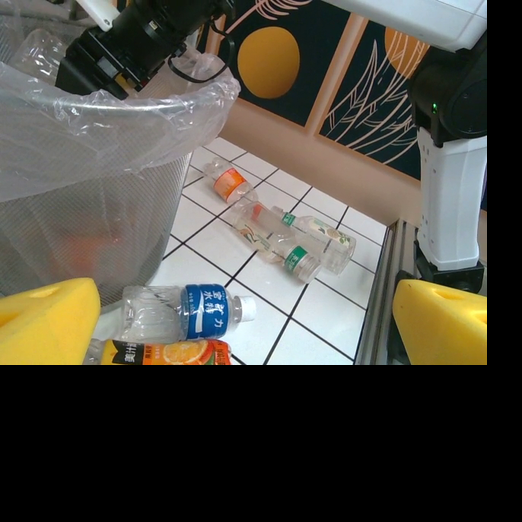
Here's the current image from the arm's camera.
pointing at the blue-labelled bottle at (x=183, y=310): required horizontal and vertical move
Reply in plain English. You'd go 6.9 cm to the left and 20.8 cm down.
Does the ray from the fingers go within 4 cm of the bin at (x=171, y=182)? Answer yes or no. No
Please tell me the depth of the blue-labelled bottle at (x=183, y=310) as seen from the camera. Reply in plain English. Somewhere near 34.0 cm.
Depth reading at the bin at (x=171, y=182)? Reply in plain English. Roughly 31.0 cm from the viewpoint.
